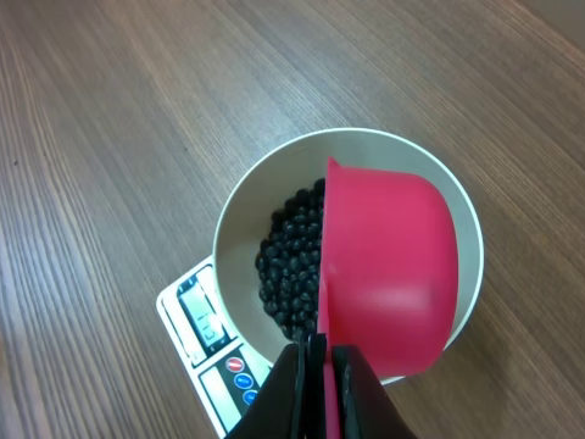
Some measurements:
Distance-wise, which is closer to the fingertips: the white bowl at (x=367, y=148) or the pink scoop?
pink scoop
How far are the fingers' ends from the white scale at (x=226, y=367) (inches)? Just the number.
9.6
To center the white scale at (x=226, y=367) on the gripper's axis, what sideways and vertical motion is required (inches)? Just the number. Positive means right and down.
(-3.1, 6.5)
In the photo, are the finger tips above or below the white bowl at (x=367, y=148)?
below
